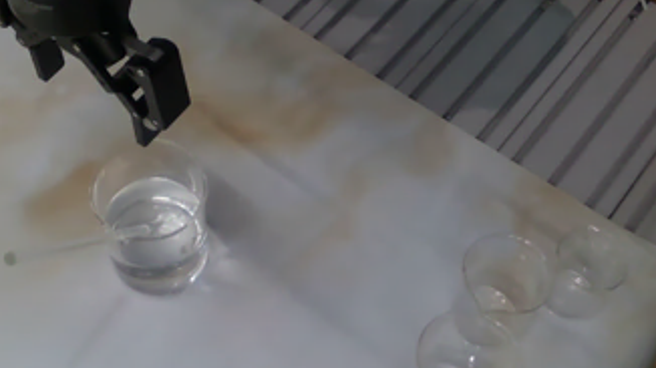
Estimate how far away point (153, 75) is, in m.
0.545
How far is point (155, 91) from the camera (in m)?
0.555
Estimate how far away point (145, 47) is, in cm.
54.6
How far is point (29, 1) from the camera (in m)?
0.511
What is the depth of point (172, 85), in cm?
56.5
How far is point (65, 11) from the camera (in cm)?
51.4
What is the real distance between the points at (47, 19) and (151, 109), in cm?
8.6
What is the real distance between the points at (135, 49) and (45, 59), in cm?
12.5
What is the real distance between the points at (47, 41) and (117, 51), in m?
0.104
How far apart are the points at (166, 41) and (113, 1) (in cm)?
3.9
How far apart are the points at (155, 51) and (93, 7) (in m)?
0.045
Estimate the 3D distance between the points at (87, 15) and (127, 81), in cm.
6.7
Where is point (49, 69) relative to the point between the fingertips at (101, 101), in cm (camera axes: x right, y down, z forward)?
-3.8, -2.3, 0.5
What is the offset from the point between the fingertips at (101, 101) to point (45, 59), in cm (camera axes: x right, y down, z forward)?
-3.8, -2.9, -0.6
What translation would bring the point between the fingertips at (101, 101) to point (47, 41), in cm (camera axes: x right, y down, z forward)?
-3.4, -4.0, -1.5
